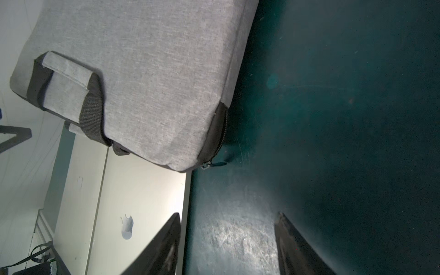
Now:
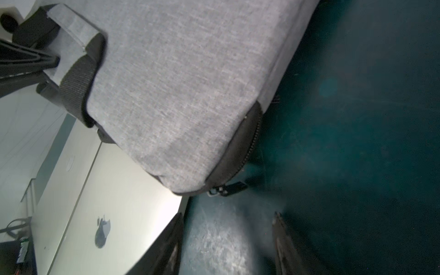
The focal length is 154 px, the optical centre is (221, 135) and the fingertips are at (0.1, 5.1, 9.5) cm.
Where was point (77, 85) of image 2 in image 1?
[92, 118]
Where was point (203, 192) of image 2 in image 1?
[198, 167]
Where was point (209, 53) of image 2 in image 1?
[183, 76]
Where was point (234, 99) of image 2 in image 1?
[205, 104]
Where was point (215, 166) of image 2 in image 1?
[201, 147]
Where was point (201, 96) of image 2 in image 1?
[184, 107]
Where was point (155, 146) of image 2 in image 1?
[161, 146]
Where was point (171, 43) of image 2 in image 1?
[156, 74]
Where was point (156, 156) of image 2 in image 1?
[163, 153]
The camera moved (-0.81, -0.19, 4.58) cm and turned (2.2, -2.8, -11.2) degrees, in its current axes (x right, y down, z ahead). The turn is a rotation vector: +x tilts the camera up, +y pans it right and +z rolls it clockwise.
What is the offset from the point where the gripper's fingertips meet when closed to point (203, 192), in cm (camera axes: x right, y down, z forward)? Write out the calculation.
Same point in image 1: (198, 167)
Lens distortion: small
Corrected for the turn = (198, 167) rotated by (-2.2, 2.8, 11.2) degrees = (199, 169)
Shift in y = 169 - 192 = -23 px
Pixels from centre = 169 - 135 = 34 px
Depth = (focal length · move down - pixels from centre · move ahead) / shift = (154 · (-0.19) - 34 · 4.58) / (-23) = (-29.26 - 155.72) / (-23) = -184.98 / (-23) = 8.0 cm
Right of the camera ≈ -0.9 cm
Down from the camera ≈ 2.8 cm
From the fingertips = (right, down, depth) - fingertips = (-0.9, 2.8, 8.0) - (0.1, 5.1, 9.5) = (-1.0, -2.3, -1.5) cm
Would closing now pinch that exact spot? no
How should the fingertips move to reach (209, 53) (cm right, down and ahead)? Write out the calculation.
Same point in image 1: (183, 76)
Lens distortion: small
Corrected for the turn = (183, 76) rotated by (-2.2, 2.8, 11.2) degrees = (203, 78)
Shift in y = 78 - 53 = 25 px
Pixels from centre = 78 - 135 = -57 px
Depth = (focal length · move down - pixels from centre · move ahead) / shift = (154 · (-0.19) - (-57) · 4.58) / 25 = (-29.26 - (-261.06)) / 25 = 231.8 / 25 = 9.3 cm
Right of the camera ≈ -0.7 cm
Down from the camera ≈ -4.6 cm
From the fingertips = (right, down, depth) - fingertips = (-0.7, -4.6, 9.3) - (0.1, 5.1, 9.5) = (-0.8, -9.7, -0.2) cm
Would closing now pinch that exact spot? no
